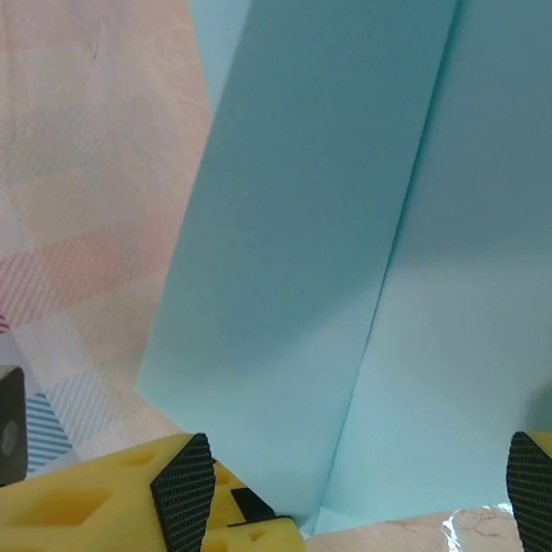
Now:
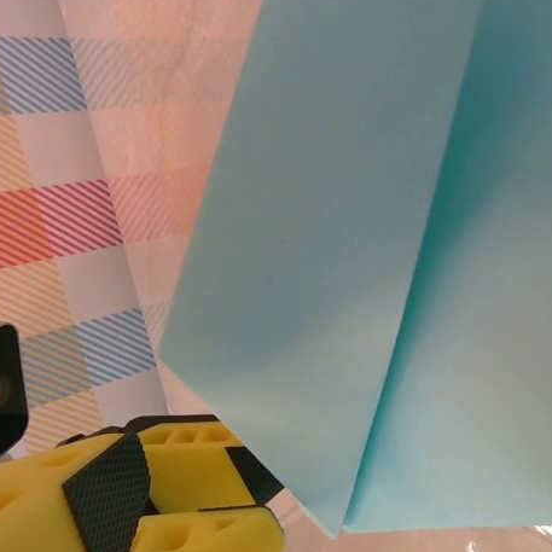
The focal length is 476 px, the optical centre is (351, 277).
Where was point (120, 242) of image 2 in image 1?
[7, 327]
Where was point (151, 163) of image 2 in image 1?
[15, 243]
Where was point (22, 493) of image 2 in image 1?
on the gripper
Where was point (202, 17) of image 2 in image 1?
[20, 99]
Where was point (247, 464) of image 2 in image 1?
hidden
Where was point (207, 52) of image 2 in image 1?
[33, 131]
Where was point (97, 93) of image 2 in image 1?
out of view
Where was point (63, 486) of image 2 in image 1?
on the gripper
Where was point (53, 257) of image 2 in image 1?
out of view
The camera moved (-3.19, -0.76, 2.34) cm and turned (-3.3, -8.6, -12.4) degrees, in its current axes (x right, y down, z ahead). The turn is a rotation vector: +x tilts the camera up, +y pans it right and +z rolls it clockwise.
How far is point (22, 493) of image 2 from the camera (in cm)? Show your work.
Match in image 1: it moves with the camera, so can't triangulate
Estimated depth: about 6.7 cm
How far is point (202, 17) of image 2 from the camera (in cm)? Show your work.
Match in image 1: (20, 99)
Lens distortion: small
Without the rotation = (20, 99) rotated by (3.3, 8.6, 12.4) degrees = (154, 27)
Parallax in x = 154 - 202 = -48 px
Pixels from centre = 154 - 351 = -197 px
Depth = (focal length * move right - pixels from centre * move ahead) / parallax = (476 * (-3.19) - (-197) * 2.34) / (-48) = (-1518.44 - (-460.98)) / (-48) = -1057.46 / (-48) = 22.0 cm
